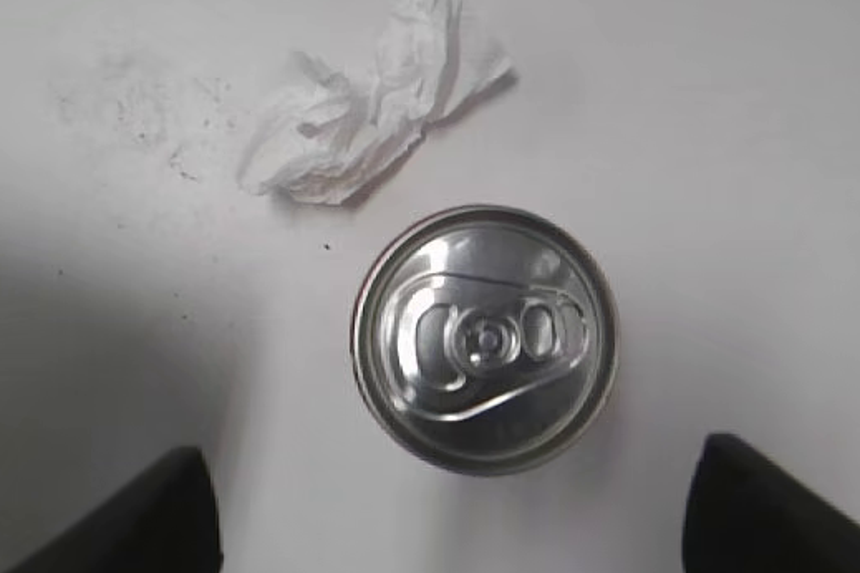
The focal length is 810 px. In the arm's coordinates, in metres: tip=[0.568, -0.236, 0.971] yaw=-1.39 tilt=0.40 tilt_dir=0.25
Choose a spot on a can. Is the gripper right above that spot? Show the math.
Can: pixel (486, 315)
Going straight down, the gripper lands at: (460, 461)
Offset right in the image ≈ 0.005 m
Offset up in the image ≈ 0.030 m
Image right, in the arm's axes = (cos(yaw), sin(yaw)) = (cos(-1.39), sin(-1.39)) = (0.180, -0.984)
Image up, in the arm's axes = (-sin(yaw), cos(yaw)) = (0.984, 0.180)
Move = offset right * image right + offset up * image up = 0.005 * (0.180, -0.984) + 0.030 * (0.984, 0.180) = (0.030, 0.000) m
Goal = tip + move = (0.568, -0.236) + (0.030, 0.000) = (0.598, -0.236) m
Distance to move = sqrt(0.030^2 + 0.000^2) = 0.030 m
Lined up (within 0.02 m)? 0.030 >= 0.02, so no
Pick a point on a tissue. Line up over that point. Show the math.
Tissue: pixel (332, 133)
Going straight down, the gripper lands at: (460, 461)
Offset right in the image ≈ -0.042 m
Offset up in the image ≈ 0.089 m
Image right, in the arm's axes = (cos(yaw), sin(yaw)) = (cos(-1.39), sin(-1.39)) = (0.180, -0.984)
Image up, in the arm's axes = (-sin(yaw), cos(yaw)) = (0.984, 0.180)
Move = offset right * image right + offset up * image up = -0.042 * (0.180, -0.984) + 0.089 * (0.984, 0.180) = (0.080, 0.057) m
Goal = tip + move = (0.568, -0.236) + (0.080, 0.057) = (0.648, -0.179) m
Distance to move = sqrt(0.080^2 + 0.057^2) = 0.098 m
Lined up before the move (within 0.02 m)? 0.098 >= 0.02, so no
